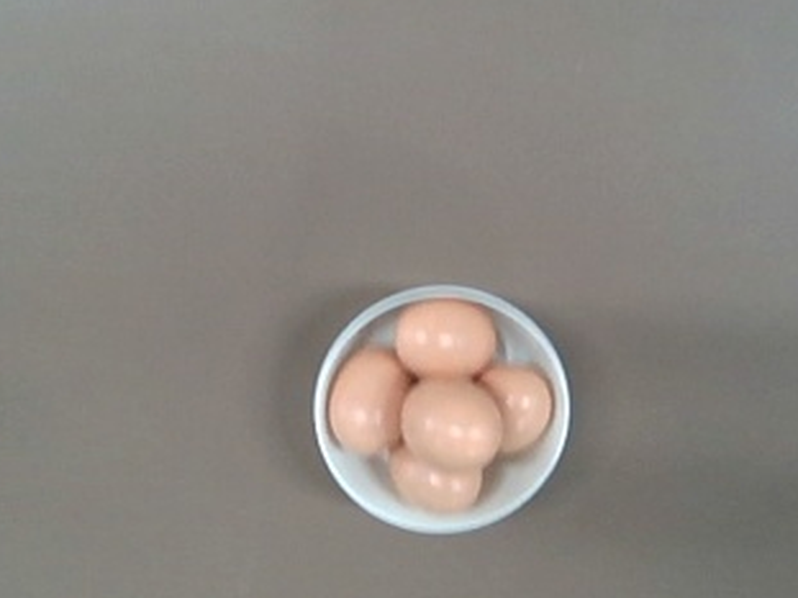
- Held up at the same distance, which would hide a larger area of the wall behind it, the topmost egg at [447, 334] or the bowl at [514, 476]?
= the bowl
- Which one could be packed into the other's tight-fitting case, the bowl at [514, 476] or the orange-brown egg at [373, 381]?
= the orange-brown egg
